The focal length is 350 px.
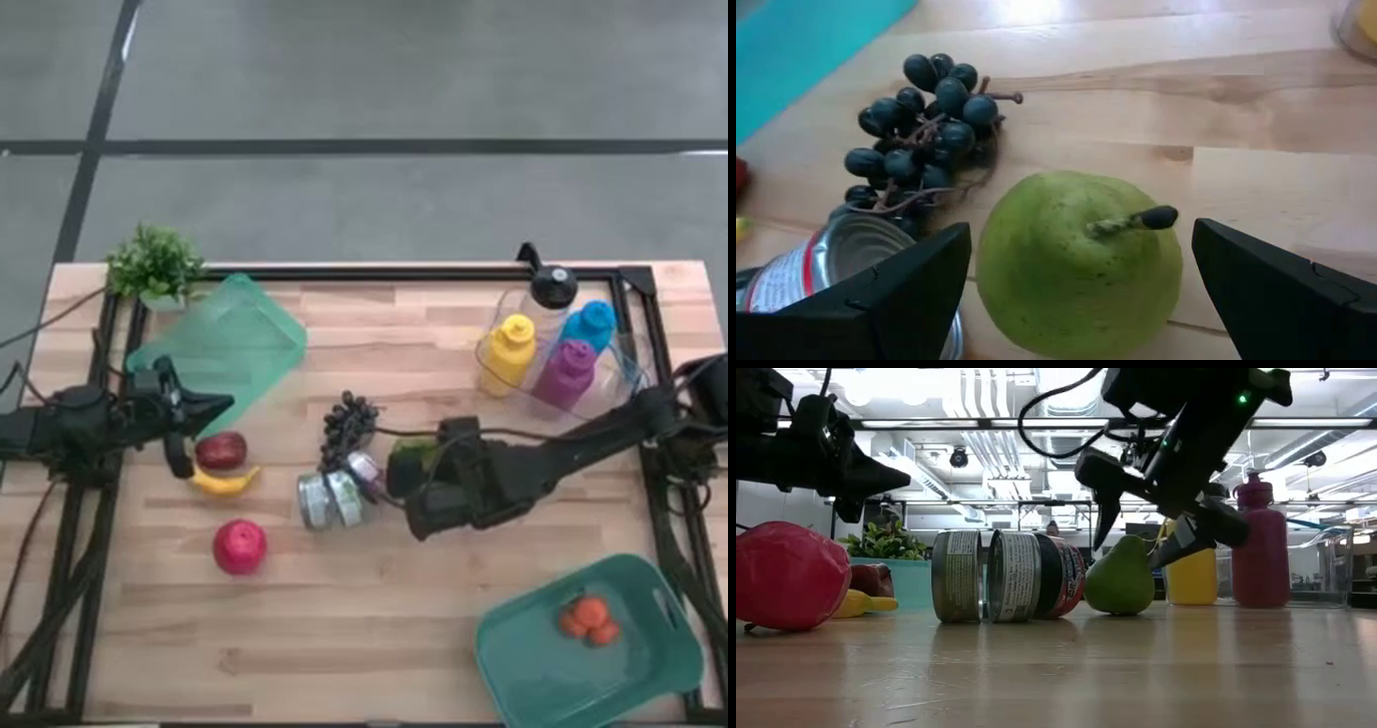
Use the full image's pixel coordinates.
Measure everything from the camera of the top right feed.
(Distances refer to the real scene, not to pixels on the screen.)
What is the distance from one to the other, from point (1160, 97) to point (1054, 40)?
0.282 ft

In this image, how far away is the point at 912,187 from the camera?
191 millimetres

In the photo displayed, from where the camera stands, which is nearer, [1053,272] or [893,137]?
[1053,272]

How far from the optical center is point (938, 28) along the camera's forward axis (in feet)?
0.909

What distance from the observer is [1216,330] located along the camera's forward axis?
0.483ft

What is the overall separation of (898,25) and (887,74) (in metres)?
0.052

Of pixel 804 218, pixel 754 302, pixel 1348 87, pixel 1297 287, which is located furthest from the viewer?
pixel 804 218

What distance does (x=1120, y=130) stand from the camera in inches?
7.71

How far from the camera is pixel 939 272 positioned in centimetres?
8.3

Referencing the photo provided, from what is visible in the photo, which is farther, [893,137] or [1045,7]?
[1045,7]

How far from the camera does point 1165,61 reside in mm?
204

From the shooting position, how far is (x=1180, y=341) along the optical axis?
14.9 cm

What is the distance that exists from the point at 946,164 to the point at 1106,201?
0.129 metres

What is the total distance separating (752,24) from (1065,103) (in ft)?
0.756

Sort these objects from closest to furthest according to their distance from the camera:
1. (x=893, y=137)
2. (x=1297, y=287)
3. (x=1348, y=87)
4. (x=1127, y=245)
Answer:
(x=1297, y=287) < (x=1127, y=245) < (x=1348, y=87) < (x=893, y=137)

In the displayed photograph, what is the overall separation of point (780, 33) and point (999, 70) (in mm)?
169

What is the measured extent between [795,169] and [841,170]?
0.047 m

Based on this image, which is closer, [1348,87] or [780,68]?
[1348,87]

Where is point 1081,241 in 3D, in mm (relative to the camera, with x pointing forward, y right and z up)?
(89, 6, -16)

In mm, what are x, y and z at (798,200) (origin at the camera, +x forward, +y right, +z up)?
(252, -189, -15)

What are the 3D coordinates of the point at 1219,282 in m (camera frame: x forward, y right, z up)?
(0.092, 0.044, -0.028)

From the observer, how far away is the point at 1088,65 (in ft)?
0.719

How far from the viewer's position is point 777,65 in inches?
10.65
